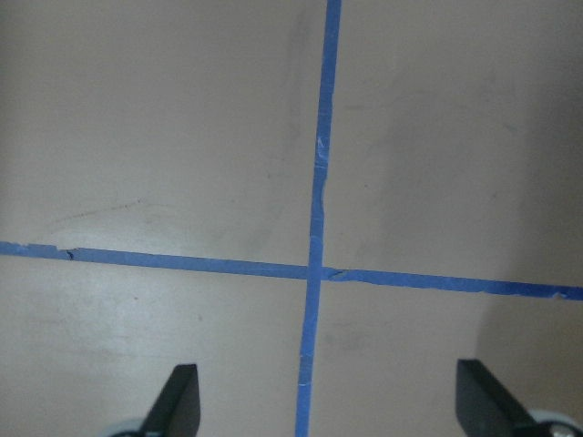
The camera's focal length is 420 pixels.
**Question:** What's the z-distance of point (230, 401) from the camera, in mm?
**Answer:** about 316 mm

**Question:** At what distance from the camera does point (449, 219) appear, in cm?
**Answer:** about 30.1 cm

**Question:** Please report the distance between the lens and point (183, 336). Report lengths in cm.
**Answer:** about 31.3 cm

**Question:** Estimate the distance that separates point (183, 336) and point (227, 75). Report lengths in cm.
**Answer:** about 19.2 cm

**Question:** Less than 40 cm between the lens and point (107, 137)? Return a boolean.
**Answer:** true

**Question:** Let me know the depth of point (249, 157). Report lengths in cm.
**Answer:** about 30.1 cm

